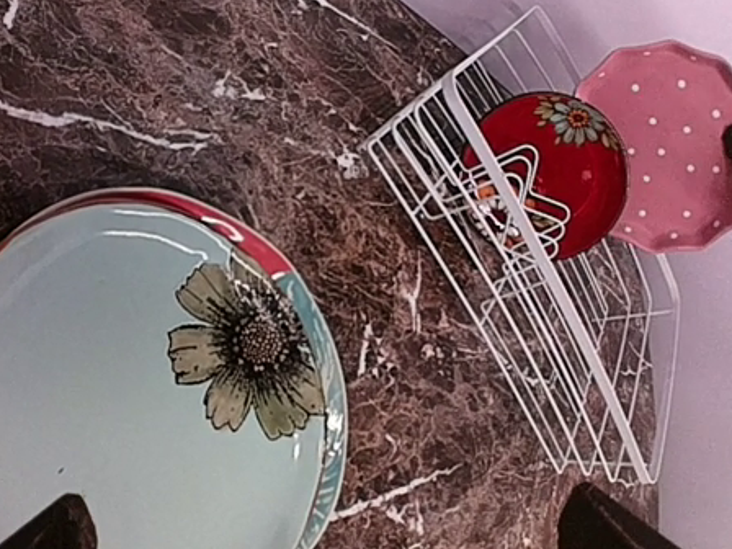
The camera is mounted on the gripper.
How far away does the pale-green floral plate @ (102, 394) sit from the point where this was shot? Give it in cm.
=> That's 22 cm.
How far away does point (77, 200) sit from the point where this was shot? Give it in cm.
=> That's 22 cm.
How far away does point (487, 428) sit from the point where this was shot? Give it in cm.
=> That's 47 cm.
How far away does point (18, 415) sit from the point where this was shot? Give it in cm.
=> That's 19 cm.
